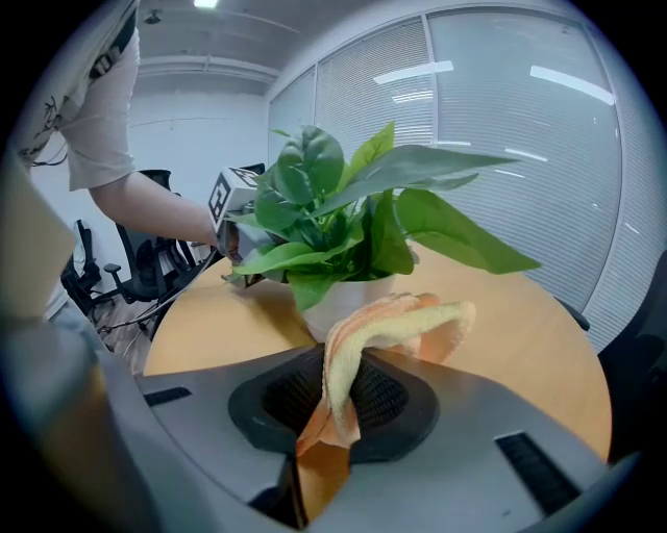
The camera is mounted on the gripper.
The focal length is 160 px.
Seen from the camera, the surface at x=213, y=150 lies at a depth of 158 cm.
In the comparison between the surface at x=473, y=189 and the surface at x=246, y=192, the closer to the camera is the surface at x=246, y=192.
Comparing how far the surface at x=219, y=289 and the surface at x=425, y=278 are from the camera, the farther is the surface at x=425, y=278.
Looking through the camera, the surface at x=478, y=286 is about 30 cm away.
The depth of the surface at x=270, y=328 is 19 cm.
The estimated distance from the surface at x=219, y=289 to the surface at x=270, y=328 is 16 cm.
